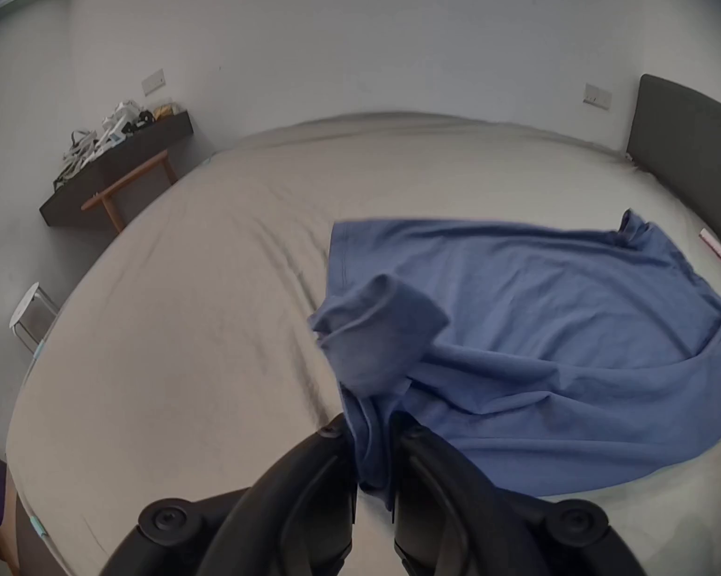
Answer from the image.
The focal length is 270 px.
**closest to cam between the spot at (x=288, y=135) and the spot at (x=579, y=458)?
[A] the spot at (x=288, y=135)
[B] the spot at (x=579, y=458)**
[B]

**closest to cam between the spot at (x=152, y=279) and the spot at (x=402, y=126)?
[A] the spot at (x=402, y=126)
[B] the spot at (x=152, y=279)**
[B]

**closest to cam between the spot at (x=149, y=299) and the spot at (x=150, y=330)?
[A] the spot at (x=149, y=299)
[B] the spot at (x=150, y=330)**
[B]

